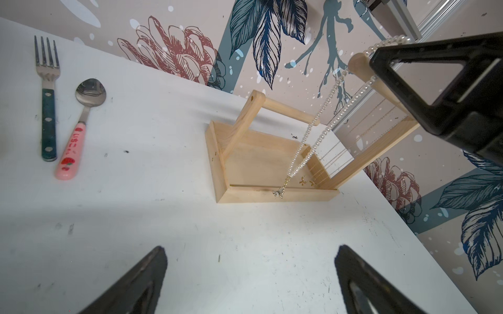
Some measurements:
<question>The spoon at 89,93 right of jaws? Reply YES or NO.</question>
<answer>NO</answer>
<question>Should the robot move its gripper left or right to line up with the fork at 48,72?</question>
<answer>Left</answer>
